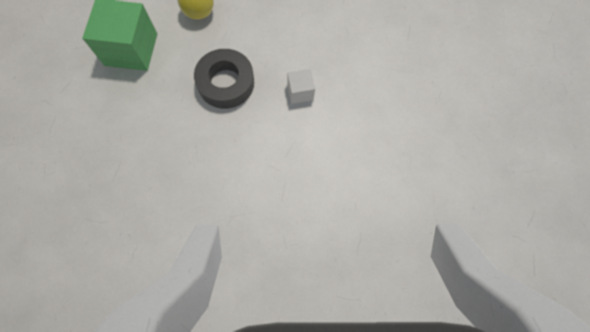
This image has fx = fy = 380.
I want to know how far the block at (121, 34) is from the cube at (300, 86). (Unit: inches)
7.2 inches
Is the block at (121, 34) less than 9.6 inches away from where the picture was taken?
No
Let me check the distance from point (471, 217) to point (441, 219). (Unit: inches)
1.2 inches
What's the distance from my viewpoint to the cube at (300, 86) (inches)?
15.4 inches
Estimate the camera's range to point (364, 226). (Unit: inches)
14.7 inches
